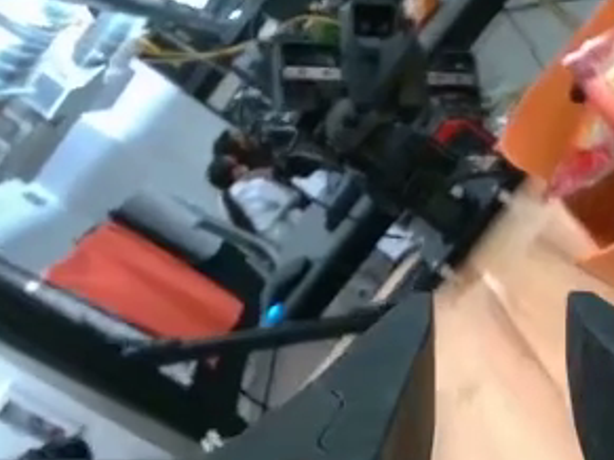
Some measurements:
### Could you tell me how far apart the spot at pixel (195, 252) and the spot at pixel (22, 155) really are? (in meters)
Best guess: 1.27m.

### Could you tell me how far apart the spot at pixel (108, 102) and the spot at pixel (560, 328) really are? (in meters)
Best guess: 4.75m.

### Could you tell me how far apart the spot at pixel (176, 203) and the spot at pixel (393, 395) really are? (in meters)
Best guess: 4.93m.

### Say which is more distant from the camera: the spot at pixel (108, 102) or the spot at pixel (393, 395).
I'd go with the spot at pixel (108, 102).

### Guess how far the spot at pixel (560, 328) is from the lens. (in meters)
Looks like 0.49m.

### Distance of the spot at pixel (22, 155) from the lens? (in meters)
That's 4.89m.

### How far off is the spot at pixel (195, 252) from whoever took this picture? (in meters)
I'd say 4.94m.

